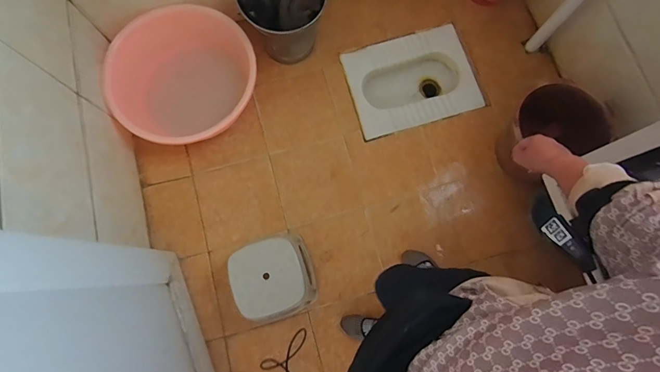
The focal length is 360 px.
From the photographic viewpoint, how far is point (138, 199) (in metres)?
1.27

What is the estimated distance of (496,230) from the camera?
4.325 ft

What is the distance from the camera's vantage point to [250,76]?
1.34 m

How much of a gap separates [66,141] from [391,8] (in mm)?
1255

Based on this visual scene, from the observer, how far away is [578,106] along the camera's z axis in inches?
44.39

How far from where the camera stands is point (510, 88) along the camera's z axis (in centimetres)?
144.3

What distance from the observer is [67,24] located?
113.2 cm

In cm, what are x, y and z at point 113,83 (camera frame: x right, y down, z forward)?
(-74.4, -35.1, 123.5)

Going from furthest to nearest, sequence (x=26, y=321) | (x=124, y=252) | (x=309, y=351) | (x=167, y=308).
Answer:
(x=309, y=351) > (x=167, y=308) > (x=124, y=252) > (x=26, y=321)

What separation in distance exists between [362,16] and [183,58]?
72.6cm

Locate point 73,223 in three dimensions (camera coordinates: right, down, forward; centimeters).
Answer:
(-65.6, 9.7, 92.1)

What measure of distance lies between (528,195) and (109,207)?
140.2 centimetres

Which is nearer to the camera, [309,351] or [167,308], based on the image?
[167,308]

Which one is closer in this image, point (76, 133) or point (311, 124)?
point (76, 133)

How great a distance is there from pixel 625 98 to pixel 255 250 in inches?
51.35

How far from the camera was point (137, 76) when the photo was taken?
4.117 feet

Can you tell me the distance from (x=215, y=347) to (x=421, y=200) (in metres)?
0.88

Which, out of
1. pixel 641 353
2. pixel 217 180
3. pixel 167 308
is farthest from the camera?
pixel 217 180

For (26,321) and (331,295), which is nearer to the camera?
(26,321)

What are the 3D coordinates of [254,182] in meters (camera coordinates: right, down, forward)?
(-0.285, -0.013, 1.353)

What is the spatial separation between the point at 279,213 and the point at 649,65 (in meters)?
1.28

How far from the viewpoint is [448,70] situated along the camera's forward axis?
1.48 metres

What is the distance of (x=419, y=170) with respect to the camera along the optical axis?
137.0 centimetres
